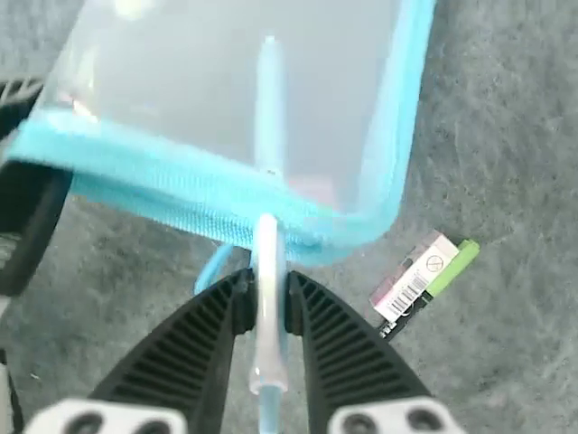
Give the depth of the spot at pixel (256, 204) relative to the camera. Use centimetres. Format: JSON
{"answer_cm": 16.1}

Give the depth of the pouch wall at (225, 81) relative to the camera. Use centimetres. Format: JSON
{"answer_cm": 22.7}

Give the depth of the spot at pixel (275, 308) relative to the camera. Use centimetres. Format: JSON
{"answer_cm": 13.3}

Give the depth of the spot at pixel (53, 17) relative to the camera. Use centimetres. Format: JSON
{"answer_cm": 22.3}

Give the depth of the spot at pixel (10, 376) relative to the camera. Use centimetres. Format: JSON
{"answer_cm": 26.1}

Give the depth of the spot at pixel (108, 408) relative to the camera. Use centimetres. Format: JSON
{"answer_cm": 7.3}

